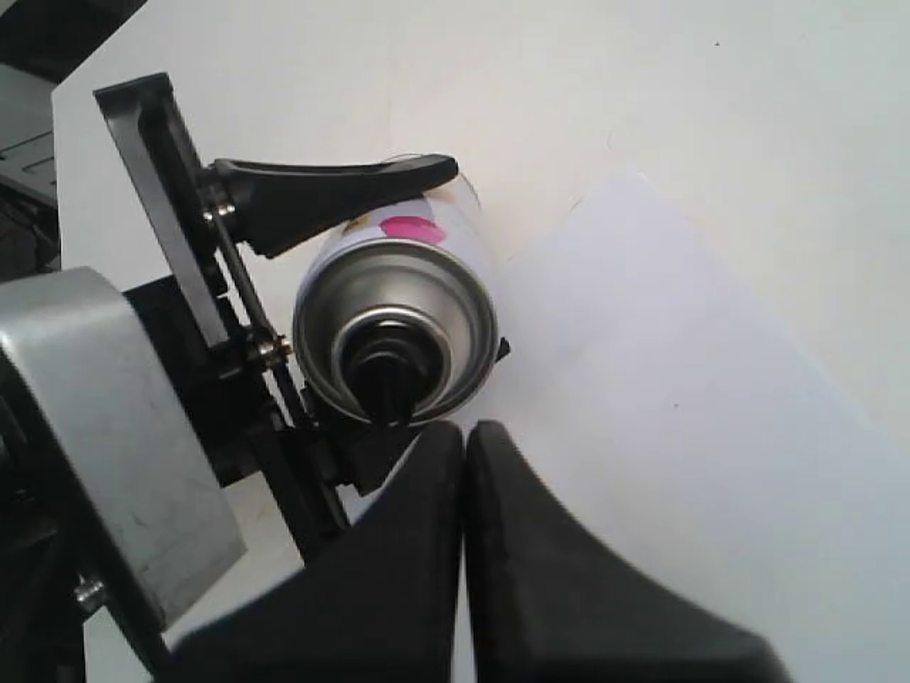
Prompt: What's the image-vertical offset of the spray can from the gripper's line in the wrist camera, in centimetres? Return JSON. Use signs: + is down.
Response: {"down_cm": -0.1}

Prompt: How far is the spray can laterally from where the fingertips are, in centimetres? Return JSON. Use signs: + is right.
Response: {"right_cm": -1.7}

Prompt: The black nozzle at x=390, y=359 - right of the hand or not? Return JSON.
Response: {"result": false}

